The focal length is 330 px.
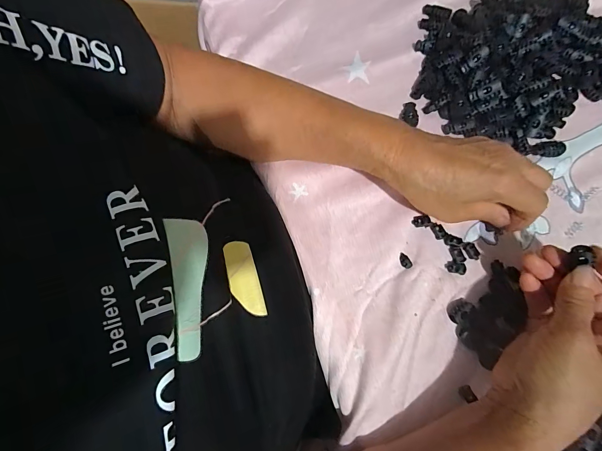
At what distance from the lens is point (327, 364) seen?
0.290 meters

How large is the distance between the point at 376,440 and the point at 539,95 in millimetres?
354

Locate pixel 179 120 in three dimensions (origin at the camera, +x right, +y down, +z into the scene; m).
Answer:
(-0.106, -0.092, 0.291)

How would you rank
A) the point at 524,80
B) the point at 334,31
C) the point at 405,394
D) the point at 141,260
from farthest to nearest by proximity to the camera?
1. the point at 334,31
2. the point at 524,80
3. the point at 405,394
4. the point at 141,260

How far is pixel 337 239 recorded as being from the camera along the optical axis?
31.3 cm

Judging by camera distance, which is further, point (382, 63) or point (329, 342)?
point (382, 63)

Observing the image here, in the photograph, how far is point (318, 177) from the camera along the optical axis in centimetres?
32.4

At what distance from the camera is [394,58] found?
359 millimetres

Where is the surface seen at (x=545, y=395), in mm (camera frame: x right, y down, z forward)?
(159, 110, 216)

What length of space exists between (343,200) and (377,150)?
0.069 meters

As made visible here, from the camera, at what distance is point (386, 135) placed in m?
0.268

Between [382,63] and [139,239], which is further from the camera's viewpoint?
[382,63]

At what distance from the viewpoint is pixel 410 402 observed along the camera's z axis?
284 millimetres

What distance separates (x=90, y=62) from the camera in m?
0.208

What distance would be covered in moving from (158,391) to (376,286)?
0.205m

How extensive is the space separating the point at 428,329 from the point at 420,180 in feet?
0.443

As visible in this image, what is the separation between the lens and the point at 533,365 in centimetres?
22.6

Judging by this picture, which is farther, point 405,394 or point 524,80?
point 524,80

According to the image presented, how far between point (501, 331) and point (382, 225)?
136mm

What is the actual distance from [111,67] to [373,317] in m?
0.279

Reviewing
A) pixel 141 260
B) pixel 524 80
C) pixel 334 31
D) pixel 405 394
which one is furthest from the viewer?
pixel 334 31

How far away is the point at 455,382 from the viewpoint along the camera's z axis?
29.0 cm

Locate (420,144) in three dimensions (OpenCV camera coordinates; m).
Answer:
(0.095, -0.064, 0.265)
